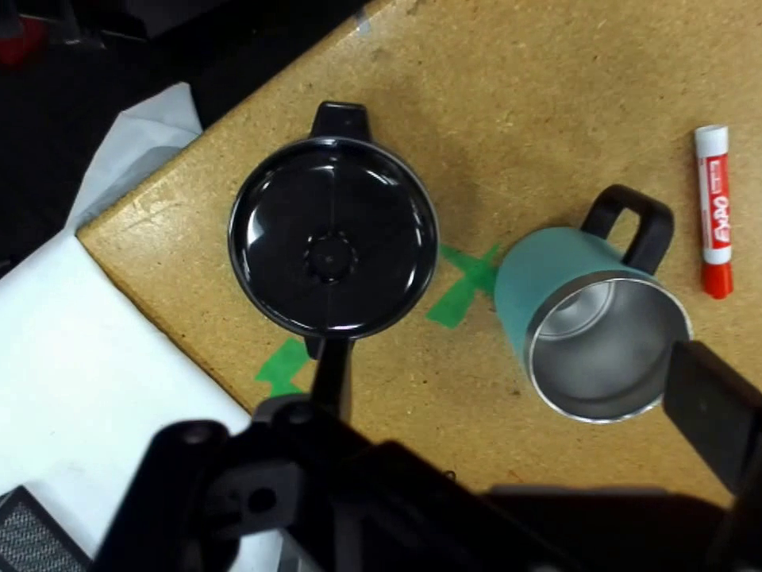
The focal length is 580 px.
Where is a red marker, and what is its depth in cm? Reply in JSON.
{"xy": [709, 136], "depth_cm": 37.5}
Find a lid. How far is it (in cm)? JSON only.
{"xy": [331, 233], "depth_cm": 32.3}
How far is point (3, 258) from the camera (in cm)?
119.4
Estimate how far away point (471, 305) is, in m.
0.432
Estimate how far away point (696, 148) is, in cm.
38.7
